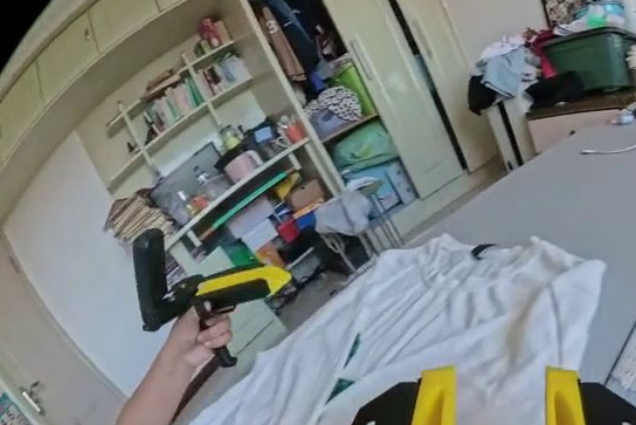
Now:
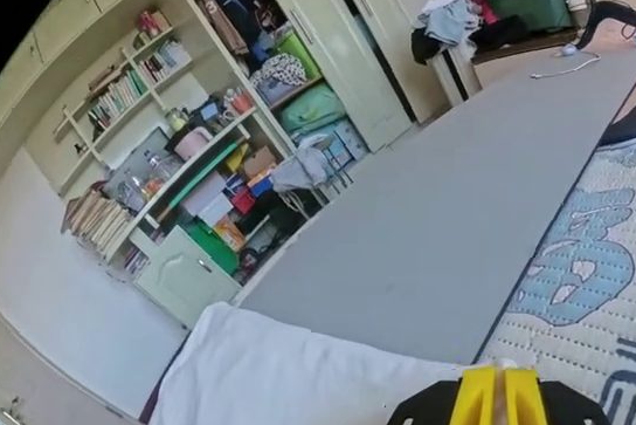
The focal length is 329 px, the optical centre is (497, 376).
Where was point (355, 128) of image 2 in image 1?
[406, 171]
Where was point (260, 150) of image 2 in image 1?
[309, 182]
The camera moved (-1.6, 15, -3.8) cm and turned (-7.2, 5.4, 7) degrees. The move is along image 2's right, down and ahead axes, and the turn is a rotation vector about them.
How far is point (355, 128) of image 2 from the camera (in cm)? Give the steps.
In image 1: (406, 171)
Lens distortion: too large to triangulate
Depth by eye: about 181.3 cm
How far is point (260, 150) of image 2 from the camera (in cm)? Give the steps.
In image 1: (309, 182)
Lens distortion: too large to triangulate
Depth by eye: about 143.9 cm
